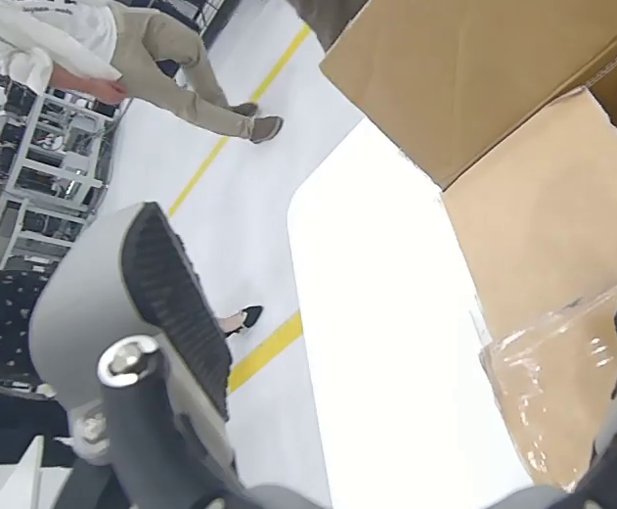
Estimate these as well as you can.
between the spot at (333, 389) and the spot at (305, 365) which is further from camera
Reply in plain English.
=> Between the spot at (333, 389) and the spot at (305, 365), the one lying at greater depth is the spot at (305, 365).
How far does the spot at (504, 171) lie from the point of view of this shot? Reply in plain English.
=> Seen from the camera, the spot at (504, 171) lies at a depth of 275 mm.
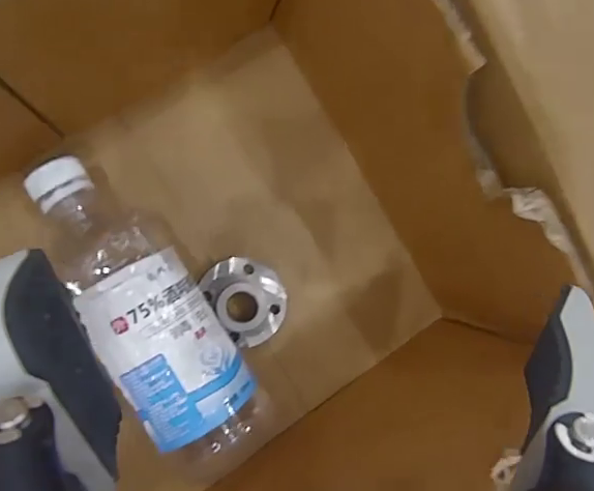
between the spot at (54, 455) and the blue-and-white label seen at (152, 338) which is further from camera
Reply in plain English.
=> Between the spot at (54, 455) and the blue-and-white label seen at (152, 338), the one lying at greater depth is the blue-and-white label seen at (152, 338).
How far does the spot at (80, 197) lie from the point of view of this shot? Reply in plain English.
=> Seen from the camera, the spot at (80, 197) lies at a depth of 260 mm.
